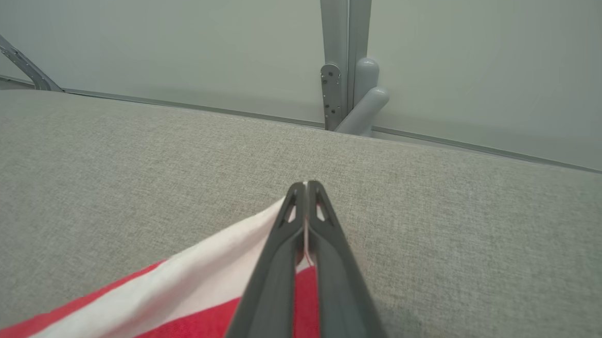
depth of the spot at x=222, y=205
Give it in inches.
Along the camera's viewing axis, the spot at x=222, y=205 is 6.8 in out.

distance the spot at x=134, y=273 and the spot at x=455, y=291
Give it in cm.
The Euclidean distance from the spot at x=134, y=273 to the spot at x=455, y=291 measures 18.1 cm.

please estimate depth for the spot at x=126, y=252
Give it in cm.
The spot at x=126, y=252 appears at a camera distance of 15.6 cm.

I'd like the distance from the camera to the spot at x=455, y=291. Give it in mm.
In camera coordinates, the spot at x=455, y=291 has a depth of 133 mm.

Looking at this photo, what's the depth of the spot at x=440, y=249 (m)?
Relative to the camera, the spot at x=440, y=249 sits at a depth of 0.146 m.

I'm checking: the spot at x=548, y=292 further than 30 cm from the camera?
no

